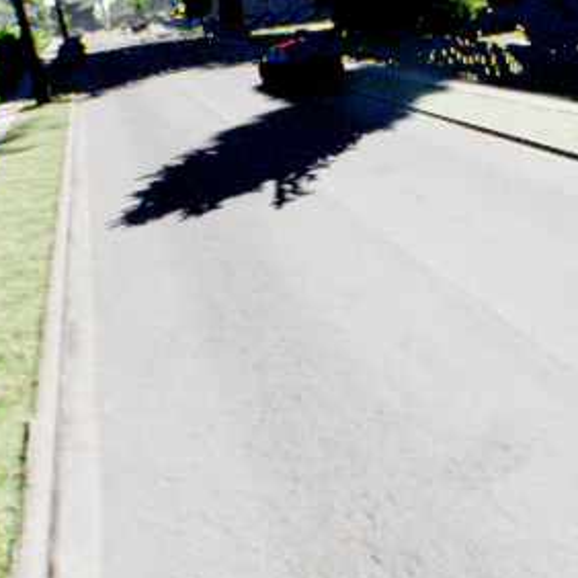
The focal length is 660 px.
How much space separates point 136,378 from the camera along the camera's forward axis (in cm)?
708

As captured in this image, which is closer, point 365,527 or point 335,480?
point 365,527

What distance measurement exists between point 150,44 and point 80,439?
207 feet

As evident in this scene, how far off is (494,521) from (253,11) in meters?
75.9

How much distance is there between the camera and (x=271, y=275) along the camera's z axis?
878cm

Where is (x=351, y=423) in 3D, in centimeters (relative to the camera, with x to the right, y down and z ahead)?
(56, 110, 576)

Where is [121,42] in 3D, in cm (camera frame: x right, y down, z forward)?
(-1878, -2835, 7388)

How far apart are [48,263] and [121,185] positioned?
445cm

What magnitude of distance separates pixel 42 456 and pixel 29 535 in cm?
92

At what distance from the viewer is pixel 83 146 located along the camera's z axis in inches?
748

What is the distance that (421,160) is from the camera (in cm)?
1262

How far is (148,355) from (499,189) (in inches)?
245

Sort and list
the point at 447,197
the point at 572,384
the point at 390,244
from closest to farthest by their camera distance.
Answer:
1. the point at 572,384
2. the point at 390,244
3. the point at 447,197

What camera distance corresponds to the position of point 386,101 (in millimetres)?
18665

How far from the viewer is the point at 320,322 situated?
7.40 meters

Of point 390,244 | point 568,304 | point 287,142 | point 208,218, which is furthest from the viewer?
point 287,142

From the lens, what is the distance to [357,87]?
21538 millimetres

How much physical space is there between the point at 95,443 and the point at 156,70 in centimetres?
3422

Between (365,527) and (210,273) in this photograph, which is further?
(210,273)

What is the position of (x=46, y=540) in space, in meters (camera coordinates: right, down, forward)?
(-1.67, 1.71, 5.18)

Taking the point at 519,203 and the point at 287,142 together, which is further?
the point at 287,142

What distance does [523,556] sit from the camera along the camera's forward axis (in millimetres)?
4258

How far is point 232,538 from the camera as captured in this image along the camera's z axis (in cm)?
492
